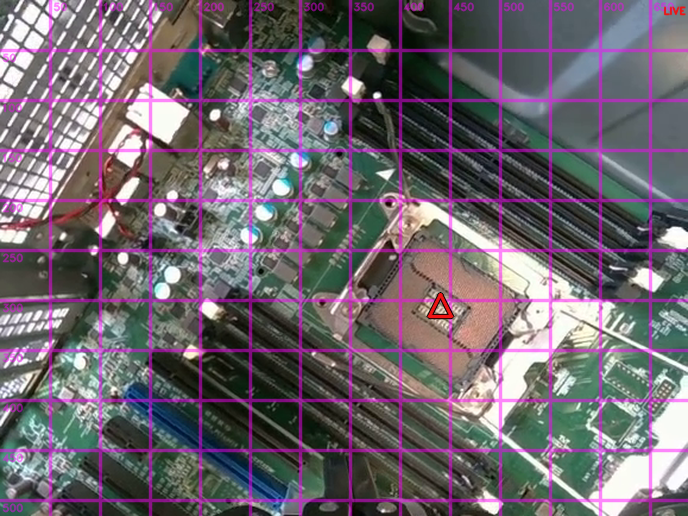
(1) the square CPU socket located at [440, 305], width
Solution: 5.8 cm
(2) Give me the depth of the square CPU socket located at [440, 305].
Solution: 21.8 cm
